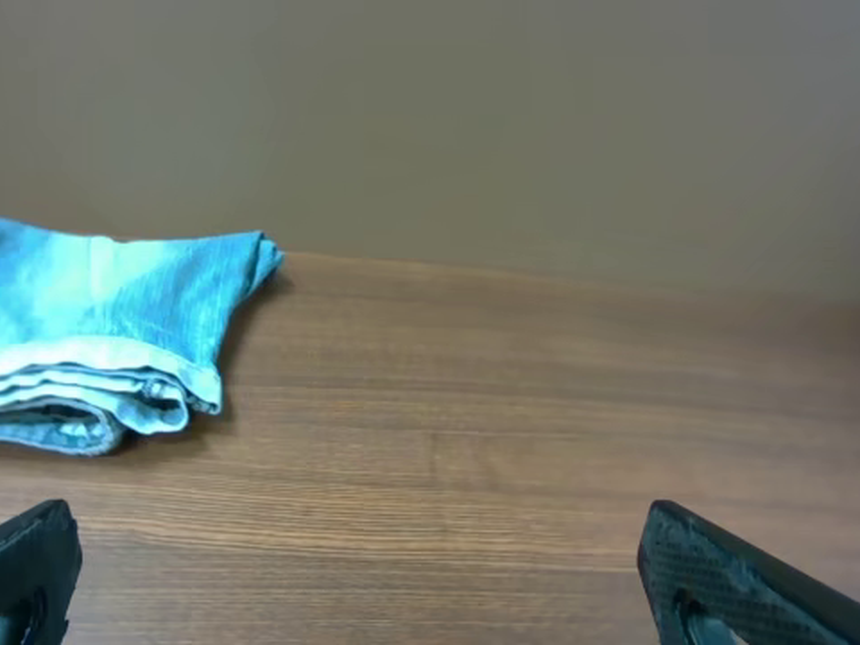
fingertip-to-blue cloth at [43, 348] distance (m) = 0.298
